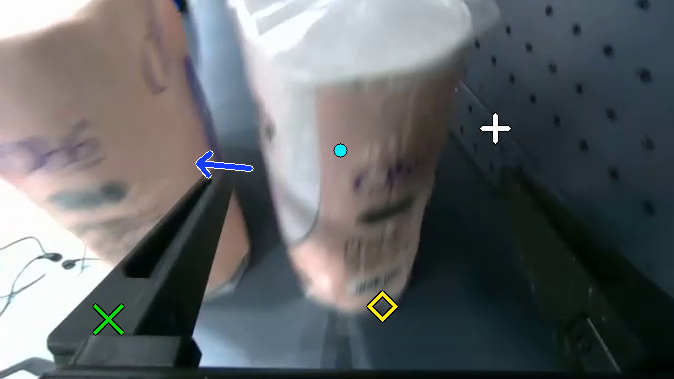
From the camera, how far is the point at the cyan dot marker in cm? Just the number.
12.4

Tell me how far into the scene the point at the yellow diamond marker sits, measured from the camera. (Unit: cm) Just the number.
24.1

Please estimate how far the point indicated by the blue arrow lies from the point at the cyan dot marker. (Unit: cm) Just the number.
9.4

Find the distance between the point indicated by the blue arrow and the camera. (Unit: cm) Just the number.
18.4

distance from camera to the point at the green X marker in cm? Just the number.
7.2

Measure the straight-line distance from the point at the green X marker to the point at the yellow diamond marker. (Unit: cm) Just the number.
19.3

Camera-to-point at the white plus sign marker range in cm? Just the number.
29.1

